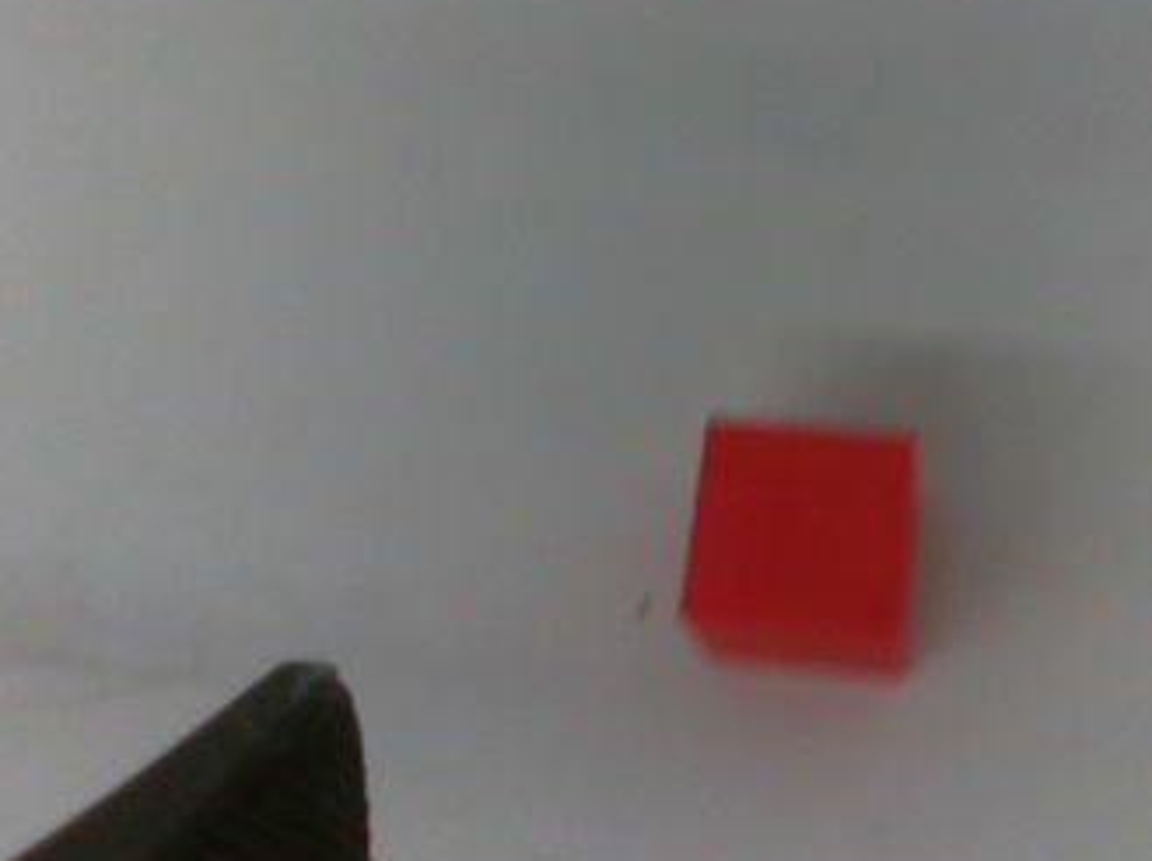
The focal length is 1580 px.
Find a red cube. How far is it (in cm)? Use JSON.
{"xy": [800, 558], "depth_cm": 36.1}
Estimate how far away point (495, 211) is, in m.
0.46
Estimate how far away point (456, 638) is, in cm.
41.0
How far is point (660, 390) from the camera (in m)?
0.43
